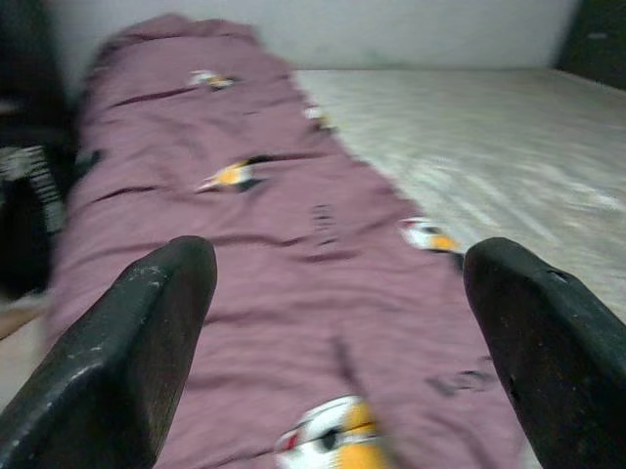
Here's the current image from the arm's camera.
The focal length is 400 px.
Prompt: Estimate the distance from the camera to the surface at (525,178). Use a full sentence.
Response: The surface at (525,178) has a depth from the camera of 76.4 cm.

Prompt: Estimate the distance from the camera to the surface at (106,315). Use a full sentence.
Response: The surface at (106,315) has a depth from the camera of 6.3 cm.

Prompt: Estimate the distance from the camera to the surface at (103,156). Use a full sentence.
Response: The surface at (103,156) has a depth from the camera of 67.6 cm.

